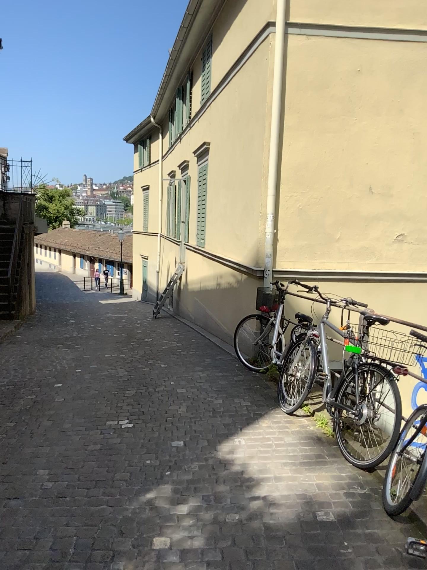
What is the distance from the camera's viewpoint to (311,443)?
3.55m

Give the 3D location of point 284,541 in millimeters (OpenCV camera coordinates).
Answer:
(350, 1282, 2359)

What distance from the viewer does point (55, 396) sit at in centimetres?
468

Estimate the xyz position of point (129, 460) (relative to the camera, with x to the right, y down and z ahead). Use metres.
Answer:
(-0.59, 1.23, 3.27)

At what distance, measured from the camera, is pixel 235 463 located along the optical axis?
3234mm

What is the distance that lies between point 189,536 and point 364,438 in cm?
167

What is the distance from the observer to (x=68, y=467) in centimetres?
319

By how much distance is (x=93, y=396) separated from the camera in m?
4.71

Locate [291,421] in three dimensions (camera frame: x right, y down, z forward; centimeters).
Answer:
(65, 116, 400)

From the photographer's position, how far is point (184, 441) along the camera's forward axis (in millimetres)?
3613

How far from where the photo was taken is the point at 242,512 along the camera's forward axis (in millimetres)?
2625

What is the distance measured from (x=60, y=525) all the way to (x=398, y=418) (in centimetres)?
208

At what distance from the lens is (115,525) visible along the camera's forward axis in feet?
8.27

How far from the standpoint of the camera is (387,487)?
279 cm
